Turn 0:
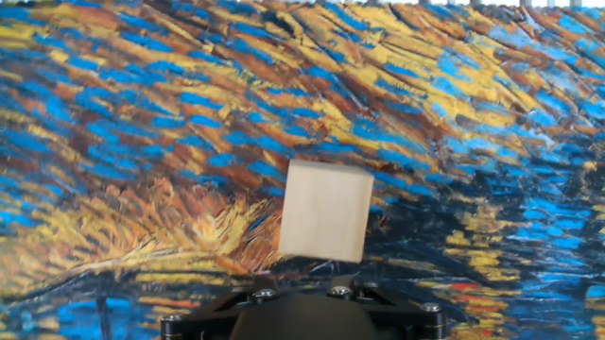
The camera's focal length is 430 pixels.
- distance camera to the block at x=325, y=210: 29.9 cm
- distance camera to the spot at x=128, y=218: 35.1 cm
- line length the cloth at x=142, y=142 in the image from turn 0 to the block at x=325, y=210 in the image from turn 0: 16.2 cm
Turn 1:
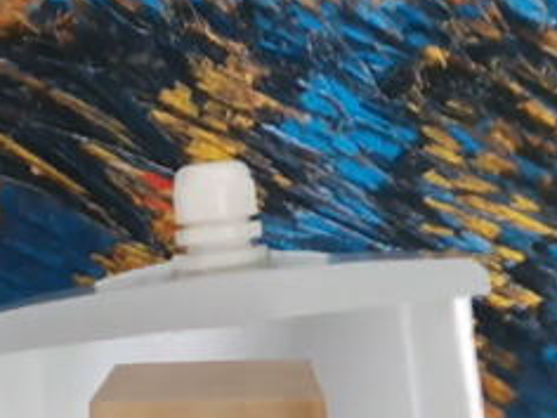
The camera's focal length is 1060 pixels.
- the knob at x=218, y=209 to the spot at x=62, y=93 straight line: 19.1 cm
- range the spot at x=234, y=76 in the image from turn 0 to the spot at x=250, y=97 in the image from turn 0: 2.1 cm
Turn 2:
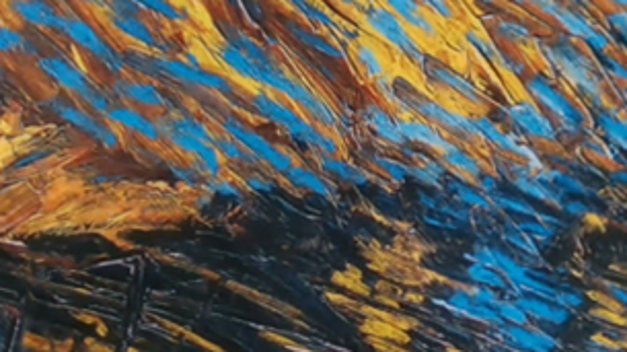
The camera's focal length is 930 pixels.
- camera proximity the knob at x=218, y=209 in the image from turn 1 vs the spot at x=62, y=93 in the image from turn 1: the knob at x=218, y=209 in the image from turn 1
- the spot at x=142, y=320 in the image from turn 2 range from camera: 47.8 cm
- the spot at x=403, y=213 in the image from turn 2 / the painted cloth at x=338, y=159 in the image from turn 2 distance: 4.3 cm
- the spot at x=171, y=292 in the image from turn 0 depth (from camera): 35.9 cm
